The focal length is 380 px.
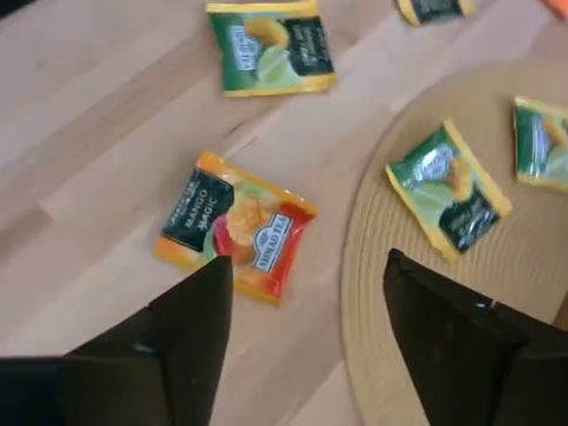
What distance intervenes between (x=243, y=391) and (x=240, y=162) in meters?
0.128

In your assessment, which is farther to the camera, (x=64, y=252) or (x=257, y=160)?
(x=257, y=160)

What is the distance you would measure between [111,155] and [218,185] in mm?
62

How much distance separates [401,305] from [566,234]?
25.1 centimetres

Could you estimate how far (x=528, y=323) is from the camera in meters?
0.067

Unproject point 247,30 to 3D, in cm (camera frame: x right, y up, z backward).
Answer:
(-2.3, 11.7, -24.5)

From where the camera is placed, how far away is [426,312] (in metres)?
0.082

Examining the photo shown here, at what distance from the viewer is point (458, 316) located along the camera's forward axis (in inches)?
2.78

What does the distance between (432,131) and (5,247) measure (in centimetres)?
26.6

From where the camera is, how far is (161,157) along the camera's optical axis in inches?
8.68

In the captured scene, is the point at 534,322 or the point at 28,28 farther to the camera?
the point at 28,28

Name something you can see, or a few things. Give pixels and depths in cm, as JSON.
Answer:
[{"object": "orange-red sachet", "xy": [234, 227], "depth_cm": 21.8}]

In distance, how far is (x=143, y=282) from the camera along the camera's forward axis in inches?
8.06

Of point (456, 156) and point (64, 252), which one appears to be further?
point (456, 156)

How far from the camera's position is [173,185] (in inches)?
8.62

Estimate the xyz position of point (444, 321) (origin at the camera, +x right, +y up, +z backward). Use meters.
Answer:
(0.031, -0.021, -0.076)

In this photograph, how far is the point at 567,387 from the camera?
0.158ft

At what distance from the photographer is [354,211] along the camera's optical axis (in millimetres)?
241
